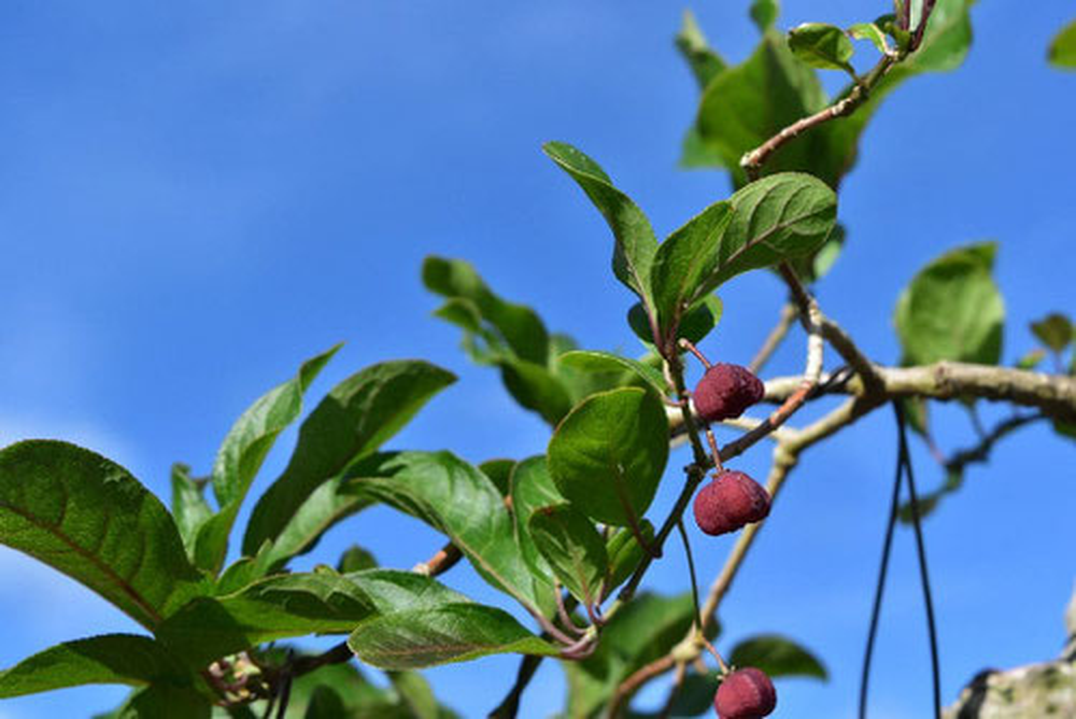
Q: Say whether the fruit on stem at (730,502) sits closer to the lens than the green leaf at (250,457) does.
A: yes
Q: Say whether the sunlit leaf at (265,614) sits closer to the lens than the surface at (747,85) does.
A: yes
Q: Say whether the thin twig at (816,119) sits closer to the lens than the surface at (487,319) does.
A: yes
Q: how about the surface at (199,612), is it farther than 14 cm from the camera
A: yes
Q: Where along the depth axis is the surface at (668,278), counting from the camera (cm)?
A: The depth is 23.4 cm.
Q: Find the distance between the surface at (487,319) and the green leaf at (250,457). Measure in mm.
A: Close to 113 mm.
